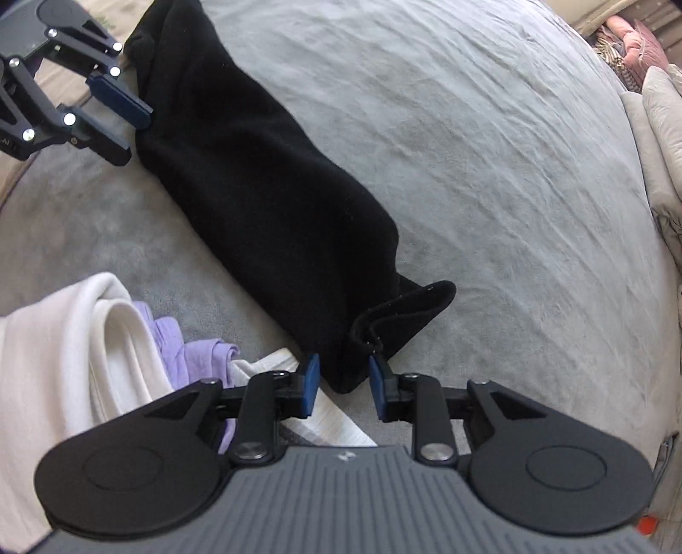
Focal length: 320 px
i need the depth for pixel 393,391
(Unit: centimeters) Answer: 9.6 cm
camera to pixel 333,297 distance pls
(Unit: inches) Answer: 7.5 in
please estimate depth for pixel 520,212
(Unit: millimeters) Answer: 271 mm
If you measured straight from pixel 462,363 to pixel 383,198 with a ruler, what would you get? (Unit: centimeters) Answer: 13.4 cm
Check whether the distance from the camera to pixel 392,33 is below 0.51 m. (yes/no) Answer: Yes
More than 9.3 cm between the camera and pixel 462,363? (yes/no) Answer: Yes
